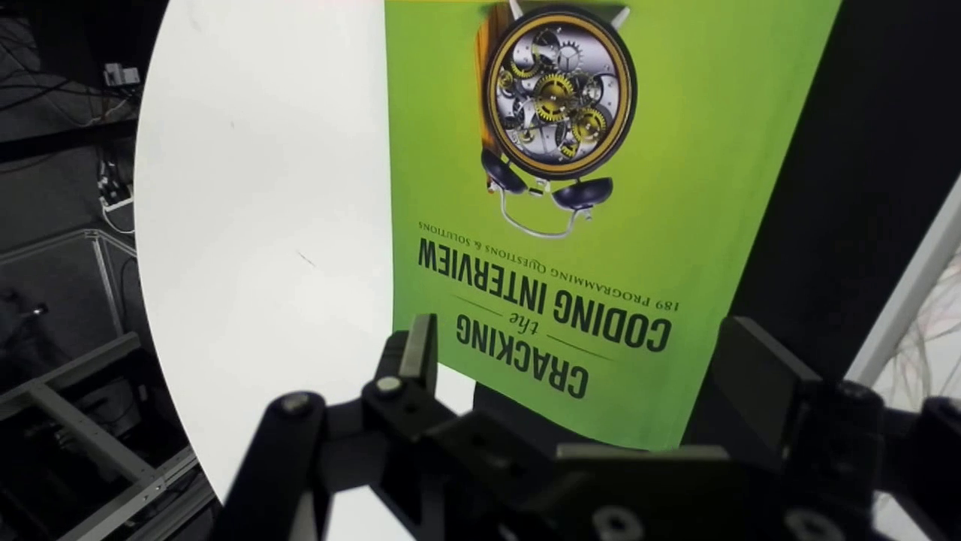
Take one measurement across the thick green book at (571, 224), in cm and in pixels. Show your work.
Actual span: about 17.7 cm
Edge pixels: (393, 224), (758, 224)
Apparent span = 758 - 393 = 365 px
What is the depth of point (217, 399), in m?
0.595
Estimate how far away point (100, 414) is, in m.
2.419
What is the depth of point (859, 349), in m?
0.235
